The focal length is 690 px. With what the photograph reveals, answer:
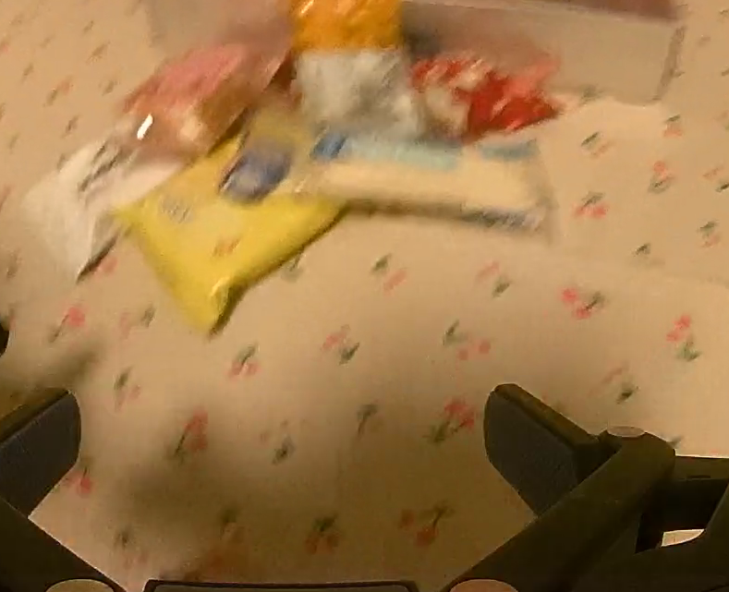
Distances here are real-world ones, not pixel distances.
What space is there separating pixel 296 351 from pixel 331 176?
64 millimetres

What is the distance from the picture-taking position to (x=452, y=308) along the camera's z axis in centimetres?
25.5

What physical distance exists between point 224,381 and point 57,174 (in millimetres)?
138

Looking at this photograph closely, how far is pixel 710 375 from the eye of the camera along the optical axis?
0.770ft

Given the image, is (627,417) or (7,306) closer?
(627,417)

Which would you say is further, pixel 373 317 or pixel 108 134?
pixel 108 134

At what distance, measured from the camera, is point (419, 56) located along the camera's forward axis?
28.0 cm

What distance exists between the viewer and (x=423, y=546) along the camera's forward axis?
0.21 metres

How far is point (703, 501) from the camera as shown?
3.34 inches

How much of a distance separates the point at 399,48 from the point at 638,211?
0.397 feet

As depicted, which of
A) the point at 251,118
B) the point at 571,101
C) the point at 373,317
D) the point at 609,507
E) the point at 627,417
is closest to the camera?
the point at 609,507

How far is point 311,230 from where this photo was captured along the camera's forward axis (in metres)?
0.26

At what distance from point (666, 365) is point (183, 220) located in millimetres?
189

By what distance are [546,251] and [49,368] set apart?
201 mm

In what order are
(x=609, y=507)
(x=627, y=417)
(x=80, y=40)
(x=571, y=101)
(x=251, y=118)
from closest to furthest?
1. (x=609, y=507)
2. (x=627, y=417)
3. (x=251, y=118)
4. (x=571, y=101)
5. (x=80, y=40)

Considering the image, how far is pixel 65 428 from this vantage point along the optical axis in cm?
11.4

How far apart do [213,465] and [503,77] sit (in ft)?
0.65

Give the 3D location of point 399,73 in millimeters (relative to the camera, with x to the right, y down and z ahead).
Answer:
(15, -88, 263)

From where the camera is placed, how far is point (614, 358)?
24.1cm

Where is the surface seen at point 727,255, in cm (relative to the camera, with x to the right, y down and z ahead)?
(15.3, -1.4, 26.1)

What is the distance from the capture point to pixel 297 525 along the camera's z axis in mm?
215

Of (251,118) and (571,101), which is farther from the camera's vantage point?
(571,101)

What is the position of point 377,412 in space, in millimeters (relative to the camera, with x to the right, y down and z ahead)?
(5, 40, 235)
